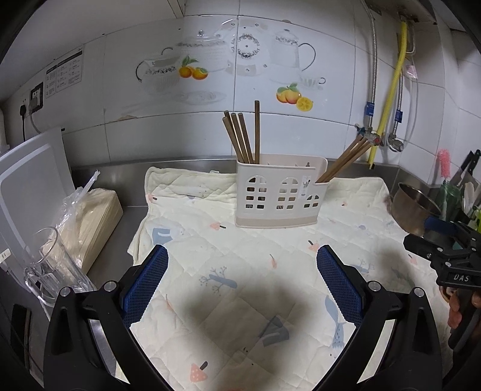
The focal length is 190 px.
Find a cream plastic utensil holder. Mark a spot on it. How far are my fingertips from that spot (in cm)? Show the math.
Where the fingertips would meet: pixel (241, 242), depth ≈ 13.1 cm
Cream plastic utensil holder: pixel (279, 193), depth ≈ 34.8 cm
Forward = object depth − fingertip depth = 34.8 − 13.1 = 21.7 cm
Right of the fingertips ≈ 7.1 cm
Down from the fingertips ≈ -3.7 cm
Distance = √(forward² + right² + down²) = √(21.7² + 7.1² + (-3.7)²) = 23.1 cm
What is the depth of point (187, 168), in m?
0.413
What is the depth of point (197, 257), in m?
0.304
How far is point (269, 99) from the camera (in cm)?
38.9
